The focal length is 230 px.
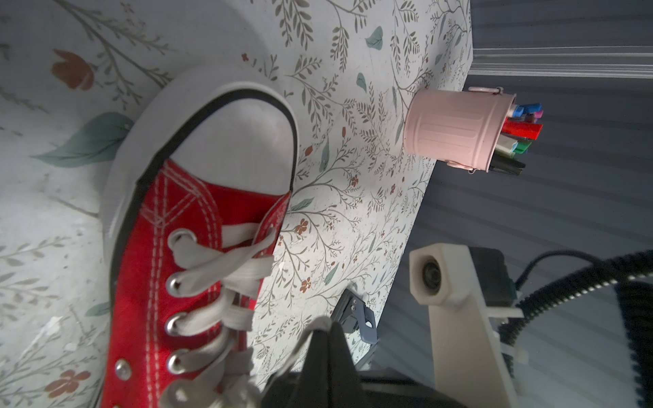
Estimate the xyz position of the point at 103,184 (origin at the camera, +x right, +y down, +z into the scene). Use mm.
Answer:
(-99, -8, 101)

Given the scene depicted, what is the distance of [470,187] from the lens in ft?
1.787

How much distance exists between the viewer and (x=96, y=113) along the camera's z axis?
0.304 feet

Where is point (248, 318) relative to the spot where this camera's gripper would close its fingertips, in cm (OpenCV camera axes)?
(-3.8, 0.2, 1.8)

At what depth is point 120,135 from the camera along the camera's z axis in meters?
0.101

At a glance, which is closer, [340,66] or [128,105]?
[128,105]

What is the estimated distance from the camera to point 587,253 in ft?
1.400

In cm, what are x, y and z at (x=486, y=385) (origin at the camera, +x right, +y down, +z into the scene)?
(8.3, 8.8, 11.8)

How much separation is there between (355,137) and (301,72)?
0.096m

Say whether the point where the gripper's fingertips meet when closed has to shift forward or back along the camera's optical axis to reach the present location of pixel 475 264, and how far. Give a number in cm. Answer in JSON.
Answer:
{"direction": "forward", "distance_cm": 4.3}

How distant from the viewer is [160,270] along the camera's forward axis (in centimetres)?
8.8

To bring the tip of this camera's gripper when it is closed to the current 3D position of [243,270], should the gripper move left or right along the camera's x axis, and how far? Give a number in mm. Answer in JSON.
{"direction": "left", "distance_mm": 37}

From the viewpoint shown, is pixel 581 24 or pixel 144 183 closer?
pixel 144 183

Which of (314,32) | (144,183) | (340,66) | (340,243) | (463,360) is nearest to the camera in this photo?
(144,183)

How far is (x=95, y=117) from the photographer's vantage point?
3.66 inches

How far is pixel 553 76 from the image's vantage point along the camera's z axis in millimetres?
473

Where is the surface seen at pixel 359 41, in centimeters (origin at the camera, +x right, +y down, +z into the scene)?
(3.0, -13.5, 20.3)

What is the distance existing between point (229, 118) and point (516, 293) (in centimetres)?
18.0

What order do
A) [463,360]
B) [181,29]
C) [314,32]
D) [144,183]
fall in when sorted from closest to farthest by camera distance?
[144,183]
[181,29]
[463,360]
[314,32]

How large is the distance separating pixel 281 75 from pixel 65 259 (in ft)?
0.470

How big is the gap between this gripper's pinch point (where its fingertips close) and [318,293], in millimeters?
201

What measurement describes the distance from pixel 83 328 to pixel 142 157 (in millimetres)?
94

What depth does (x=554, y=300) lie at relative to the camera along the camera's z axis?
0.129 meters

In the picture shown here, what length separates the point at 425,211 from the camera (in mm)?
600

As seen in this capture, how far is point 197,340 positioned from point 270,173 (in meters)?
0.076

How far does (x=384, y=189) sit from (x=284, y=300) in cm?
20.9

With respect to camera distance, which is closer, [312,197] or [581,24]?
[312,197]
